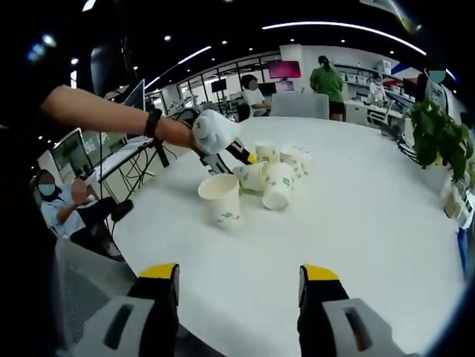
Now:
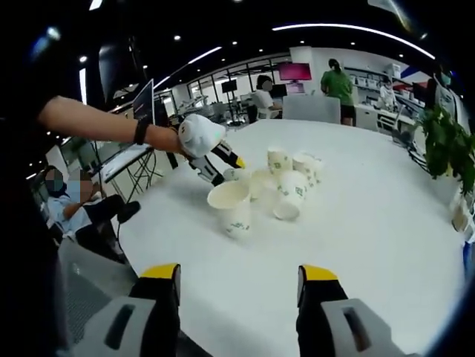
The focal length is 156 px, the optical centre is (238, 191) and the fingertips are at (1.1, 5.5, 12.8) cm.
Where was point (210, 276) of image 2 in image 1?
[203, 268]
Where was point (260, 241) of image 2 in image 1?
[250, 232]
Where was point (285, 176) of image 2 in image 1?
[273, 168]
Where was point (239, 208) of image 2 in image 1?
[228, 198]
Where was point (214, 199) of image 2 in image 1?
[204, 191]
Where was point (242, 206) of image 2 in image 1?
[231, 196]
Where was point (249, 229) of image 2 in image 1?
[238, 219]
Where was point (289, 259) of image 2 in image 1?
[278, 251]
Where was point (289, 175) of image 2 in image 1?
[277, 166]
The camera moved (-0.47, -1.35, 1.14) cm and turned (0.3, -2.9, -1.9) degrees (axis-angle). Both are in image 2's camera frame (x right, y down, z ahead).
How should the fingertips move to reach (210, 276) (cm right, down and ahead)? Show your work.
Match in image 1: (203, 268)
Lens distortion: too large to triangulate
Depth ~ 22.9 cm
Right of the camera ~ -4.7 cm
Down from the camera ~ 14.2 cm
Offset = (right, down, depth) - fingertips = (-4.7, 14.2, 22.9) - (1.1, 5.5, 12.8) = (-5.8, 8.7, 10.1) cm
Would the fingertips close on that exact spot? no
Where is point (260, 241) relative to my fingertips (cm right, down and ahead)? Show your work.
Match in image 1: (250, 232)
Lens distortion: small
Without the rotation = (250, 232) rotated by (-0.3, 2.9, 1.9) degrees = (257, 234)
Disparity in y = 234 - 241 = -7 px, too small to triangulate
Depth ~ 27.2 cm
Right of the camera ~ 3.9 cm
Down from the camera ~ 9.1 cm
Offset = (right, down, depth) - fingertips = (3.9, 9.1, 27.2) - (1.1, 5.5, 12.8) = (2.8, 3.6, 14.4) cm
Would the fingertips close on that exact spot? no
